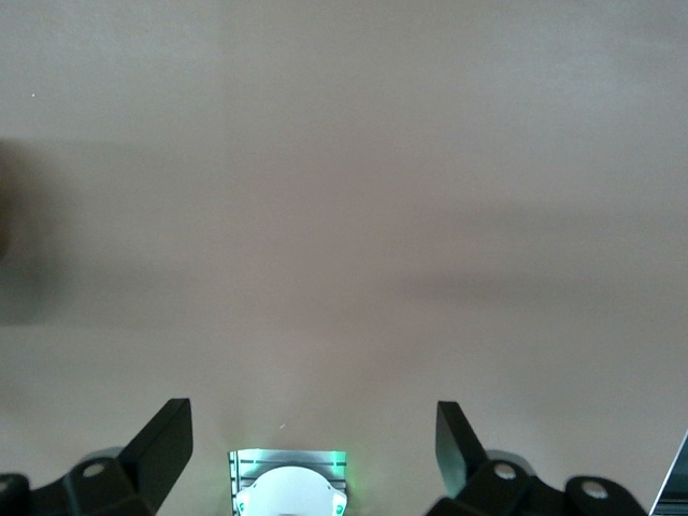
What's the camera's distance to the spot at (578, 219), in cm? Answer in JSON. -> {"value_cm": 56.2}
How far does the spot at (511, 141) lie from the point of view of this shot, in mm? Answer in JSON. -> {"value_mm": 523}
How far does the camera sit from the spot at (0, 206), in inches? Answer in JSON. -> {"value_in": 21.0}
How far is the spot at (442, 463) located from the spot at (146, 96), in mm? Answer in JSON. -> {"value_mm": 517}
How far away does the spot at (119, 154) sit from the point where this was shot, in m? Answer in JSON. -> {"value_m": 0.514}
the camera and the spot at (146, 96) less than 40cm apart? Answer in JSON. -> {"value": false}
